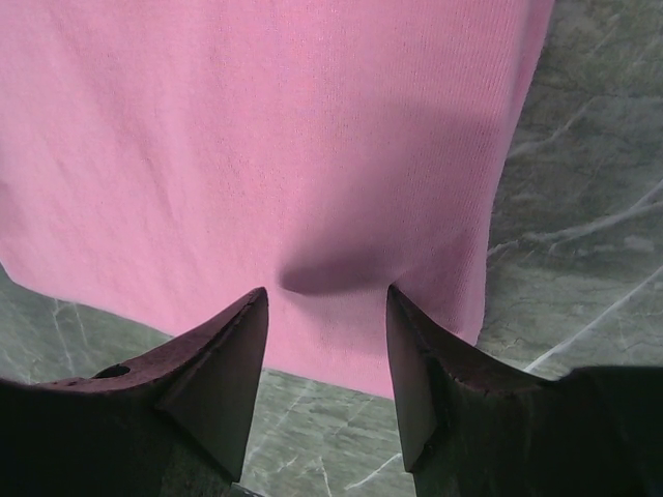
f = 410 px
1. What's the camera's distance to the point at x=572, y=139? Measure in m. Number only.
0.120
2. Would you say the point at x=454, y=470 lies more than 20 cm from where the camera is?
No.
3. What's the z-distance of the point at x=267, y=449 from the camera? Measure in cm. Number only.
34.4
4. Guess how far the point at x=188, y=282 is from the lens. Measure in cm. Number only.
18.2
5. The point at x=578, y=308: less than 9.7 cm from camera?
No.
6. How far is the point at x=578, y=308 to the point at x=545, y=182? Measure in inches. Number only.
2.2
